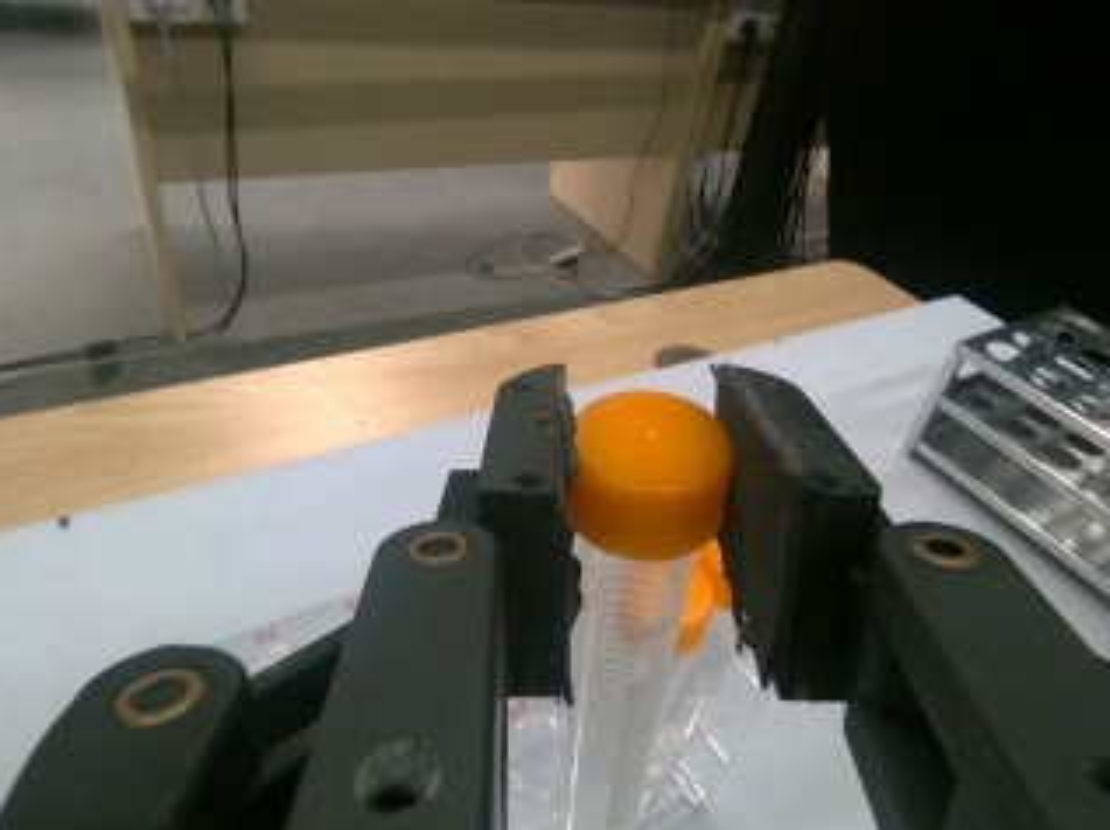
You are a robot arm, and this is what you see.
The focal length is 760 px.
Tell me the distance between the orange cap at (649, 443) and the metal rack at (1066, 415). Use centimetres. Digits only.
32.4

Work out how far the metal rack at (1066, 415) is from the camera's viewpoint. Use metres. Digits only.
0.338

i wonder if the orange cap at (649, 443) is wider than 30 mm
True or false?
False.

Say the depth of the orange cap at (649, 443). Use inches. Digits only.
3.7

